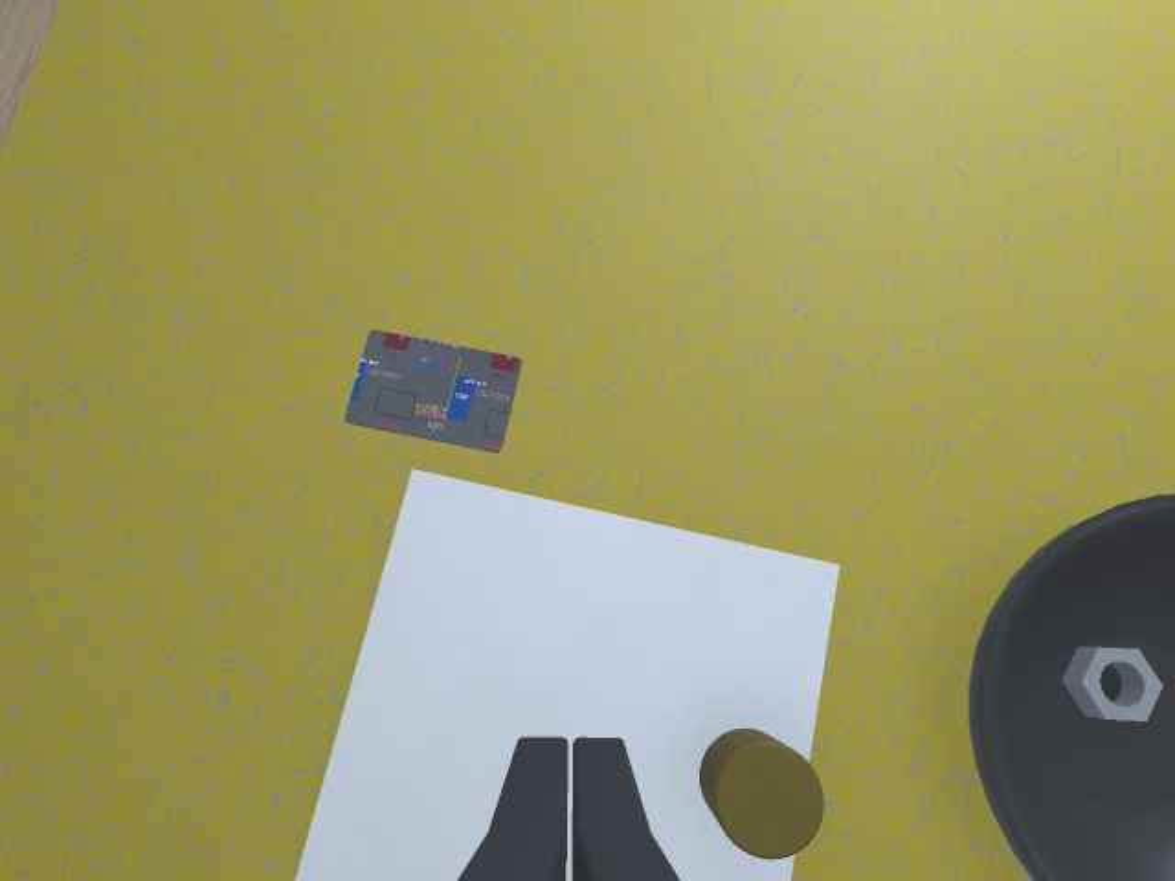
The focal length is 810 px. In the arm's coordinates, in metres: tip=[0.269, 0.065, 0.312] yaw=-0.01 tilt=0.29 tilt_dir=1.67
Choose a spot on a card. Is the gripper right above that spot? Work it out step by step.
Card: pixel (434, 391)
Where the gripper would land: (588, 689)
Gap right in the image ≈ -0.084 m
Gap up in the image ≈ 0.152 m
Image right, in the arm's axes = (cos(yaw), sin(yaw)) = (cos(-0.01), sin(-0.01)) = (1.000, -0.010)
Image up, in the arm's axes = (-sin(yaw), cos(yaw)) = (0.010, 1.000)
Move = gap right · image right + gap up · image up = -0.084 · (1.000, -0.010) + 0.152 · (0.010, 1.000) = (-0.082, 0.153) m
New position = tip + move = (0.269, 0.065) + (-0.082, 0.153) = (0.187, 0.218) m
Distance to move = √((-0.082)² + 0.153²) = 0.174 m
Lined up (within 0.02 m)? 0.174 ≥ 0.02, so no
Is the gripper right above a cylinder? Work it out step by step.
Cylinder: pixel (760, 793)
Where the gripper would land: (588, 689)
Gap right in the image ≈ 0.072 m
Gap up in the image ≈ -0.037 m
Image right, in the arm's axes = (cos(yaw), sin(yaw)) = (cos(-0.01), sin(-0.01)) = (1.000, -0.010)
Image up, in the arm's axes = (-sin(yaw), cos(yaw)) = (0.010, 1.000)
Move = gap right · image right + gap up · image up = 0.072 · (1.000, -0.010) + (-0.037) · (0.010, 1.000) = (0.072, -0.038) m
New position = tip + move = (0.269, 0.065) + (0.072, -0.038) = (0.341, 0.027) m
Distance to move = √(0.072² + (-0.038)²) = 0.081 m
Lined up (within 0.02 m)? 0.081 ≥ 0.02, so no
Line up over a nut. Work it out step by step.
Nut: pixel (1131, 676)
Where the gripper would land: (588, 689)
Gap right in the image ≈ 0.257 m
Gap up in the image ≈ 0.009 m
Image right, in the arm's axes = (cos(yaw), sin(yaw)) = (cos(-0.01), sin(-0.01)) = (1.000, -0.010)
Image up, in the arm's axes = (-sin(yaw), cos(yaw)) = (0.010, 1.000)
Move = gap right · image right + gap up · image up = 0.257 · (1.000, -0.010) + 0.009 · (0.010, 1.000) = (0.257, 0.006) m
New position = tip + move = (0.269, 0.065) + (0.257, 0.006) = (0.526, 0.071) m
Distance to move = √(0.257² + 0.006²) = 0.257 m
Lined up already (within 0.02 m)? 0.257 ≥ 0.02, so no
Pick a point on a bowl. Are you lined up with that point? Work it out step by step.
Bowl: pixel (1045, 744)
Where the gripper would land: (588, 689)
Gap right in the image ≈ 0.217 m
Gap up in the image ≈ -0.023 m
Image right, in the arm's axes = (cos(yaw), sin(yaw)) = (cos(-0.01), sin(-0.01)) = (1.000, -0.010)
Image up, in the arm's axes = (-sin(yaw), cos(yaw)) = (0.010, 1.000)
Move = gap right · image right + gap up · image up = 0.217 · (1.000, -0.010) + (-0.023) · (0.010, 1.000) = (0.217, -0.025) m
New position = tip + move = (0.269, 0.065) + (0.217, -0.025) = (0.486, 0.040) m
Distance to move = √(0.217² + (-0.025)²) = 0.218 m
Lined up (within 0.02 m)? 0.218 ≥ 0.02, so no
